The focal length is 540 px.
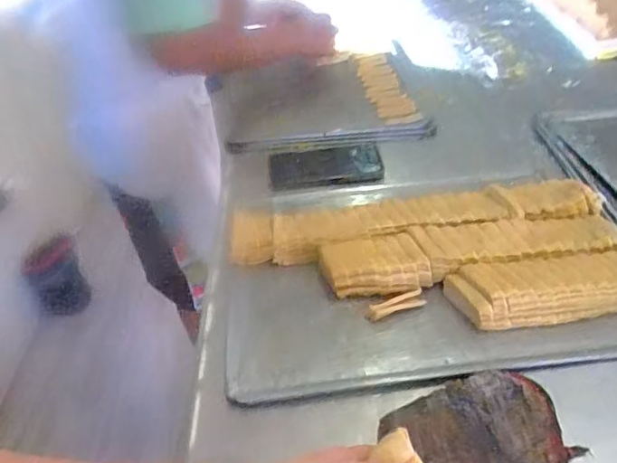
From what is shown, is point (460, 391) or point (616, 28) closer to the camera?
point (460, 391)

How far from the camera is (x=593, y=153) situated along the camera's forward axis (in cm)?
78.8

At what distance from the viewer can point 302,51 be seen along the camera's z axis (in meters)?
1.005

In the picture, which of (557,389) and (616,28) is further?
(616,28)

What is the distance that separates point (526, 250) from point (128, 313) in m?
1.469

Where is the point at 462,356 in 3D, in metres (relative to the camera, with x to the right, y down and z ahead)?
(0.153, 0.125, 0.534)

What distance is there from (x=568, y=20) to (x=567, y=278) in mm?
922

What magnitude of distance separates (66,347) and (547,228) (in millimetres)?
1617

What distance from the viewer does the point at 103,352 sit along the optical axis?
1784 millimetres

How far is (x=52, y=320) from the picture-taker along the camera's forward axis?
1.764 meters

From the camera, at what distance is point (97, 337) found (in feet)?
5.851

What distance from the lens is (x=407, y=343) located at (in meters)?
0.547

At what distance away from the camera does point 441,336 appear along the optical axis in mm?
553

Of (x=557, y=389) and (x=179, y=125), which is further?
(x=179, y=125)

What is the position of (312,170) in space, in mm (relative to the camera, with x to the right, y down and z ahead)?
(6, -90, 796)

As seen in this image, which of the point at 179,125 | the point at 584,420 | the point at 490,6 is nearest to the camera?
the point at 584,420

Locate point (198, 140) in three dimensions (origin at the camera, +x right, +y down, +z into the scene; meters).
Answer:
(-0.218, -0.181, 1.067)

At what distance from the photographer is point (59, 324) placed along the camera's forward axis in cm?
176.7

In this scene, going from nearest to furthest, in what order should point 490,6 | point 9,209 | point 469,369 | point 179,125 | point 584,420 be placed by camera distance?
point 584,420, point 469,369, point 179,125, point 490,6, point 9,209

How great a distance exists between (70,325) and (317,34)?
1313mm

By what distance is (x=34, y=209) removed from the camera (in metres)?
1.664

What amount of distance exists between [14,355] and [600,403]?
5.790ft

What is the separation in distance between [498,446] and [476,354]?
0.334 feet
